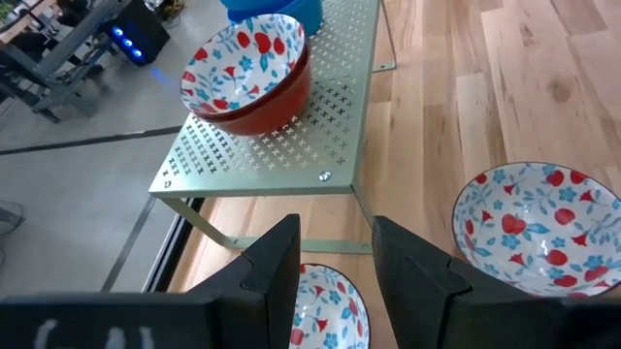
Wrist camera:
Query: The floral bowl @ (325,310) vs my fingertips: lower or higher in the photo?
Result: The floral bowl @ (325,310) is lower in the photo.
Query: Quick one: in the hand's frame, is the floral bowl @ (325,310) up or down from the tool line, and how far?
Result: You'd move 7 in down.
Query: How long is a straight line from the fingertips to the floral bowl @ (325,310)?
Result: Estimated at 9 in.
